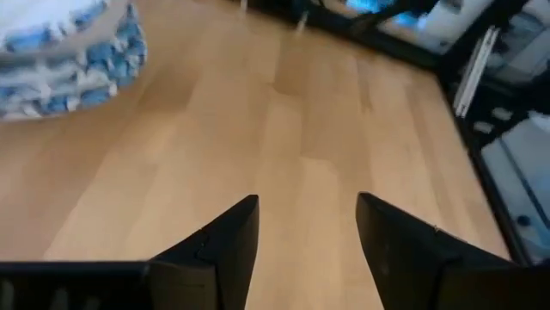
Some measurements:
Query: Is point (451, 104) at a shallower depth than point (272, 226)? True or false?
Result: false
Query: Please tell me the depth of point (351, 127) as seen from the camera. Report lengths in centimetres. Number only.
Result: 39.7
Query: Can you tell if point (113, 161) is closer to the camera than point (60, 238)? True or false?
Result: false
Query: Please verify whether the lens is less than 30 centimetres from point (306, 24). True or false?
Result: false
